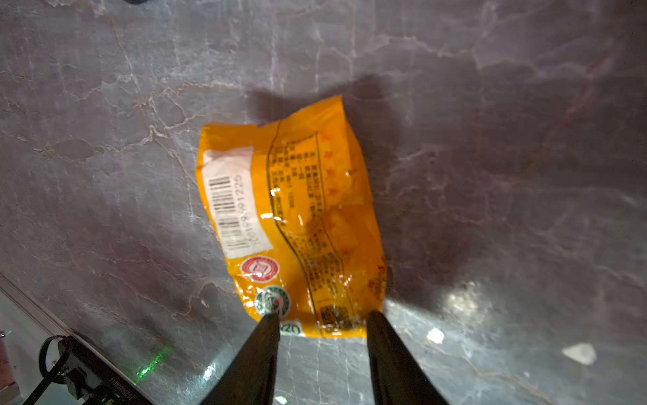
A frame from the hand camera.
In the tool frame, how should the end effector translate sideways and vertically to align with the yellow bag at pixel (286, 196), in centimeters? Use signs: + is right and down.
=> [-1.2, -5.4]
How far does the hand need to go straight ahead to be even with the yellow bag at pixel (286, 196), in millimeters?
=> 7
